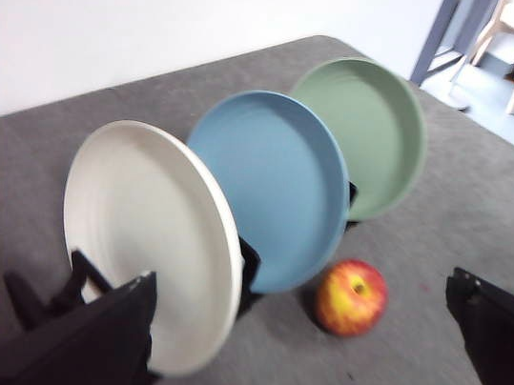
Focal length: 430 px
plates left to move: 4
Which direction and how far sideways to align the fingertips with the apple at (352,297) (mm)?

47 mm right

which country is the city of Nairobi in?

Nairobi is in Kenya.

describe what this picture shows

Three round plates in white, blue and green stand upright in a row on a dark grey surface, with a red apple beside them and black gripper fingers at the edges.

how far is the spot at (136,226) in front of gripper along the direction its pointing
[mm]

235 mm

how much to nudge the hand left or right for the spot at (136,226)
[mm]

148 mm left

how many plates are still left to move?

There are 4 plates left to move.

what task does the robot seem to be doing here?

Handling plates in a rack

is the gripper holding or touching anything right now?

Nothing clearly held; fingers are open

